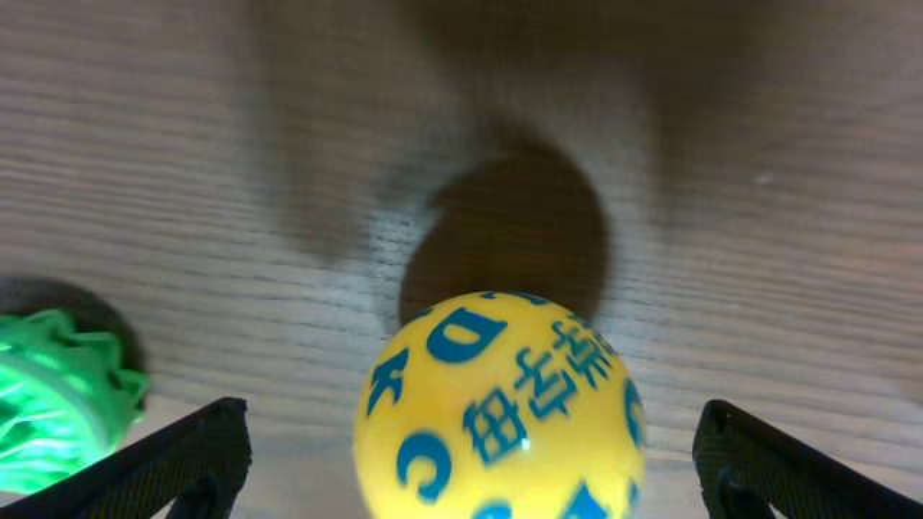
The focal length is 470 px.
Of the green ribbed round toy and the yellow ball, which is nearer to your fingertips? yellow ball
